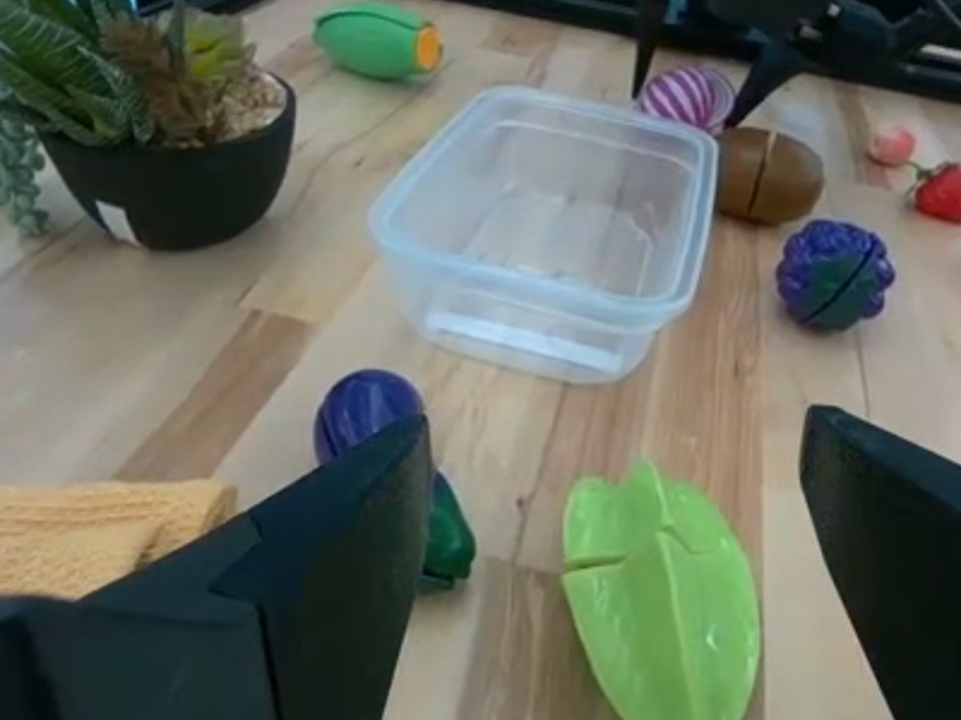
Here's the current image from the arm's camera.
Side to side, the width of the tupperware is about 12.3 cm.
